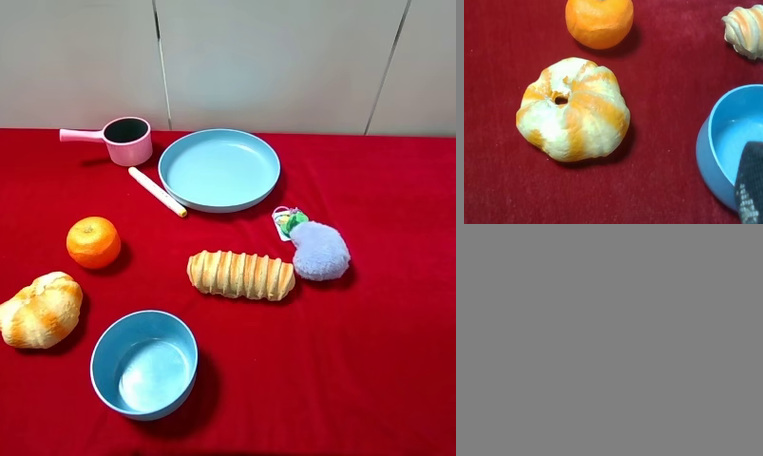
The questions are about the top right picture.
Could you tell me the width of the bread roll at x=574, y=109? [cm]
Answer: About 10.8 cm
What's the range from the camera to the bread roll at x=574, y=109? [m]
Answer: About 0.348 m
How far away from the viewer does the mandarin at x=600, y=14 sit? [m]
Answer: About 0.396 m
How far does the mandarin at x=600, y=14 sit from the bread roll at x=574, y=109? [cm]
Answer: About 10.7 cm
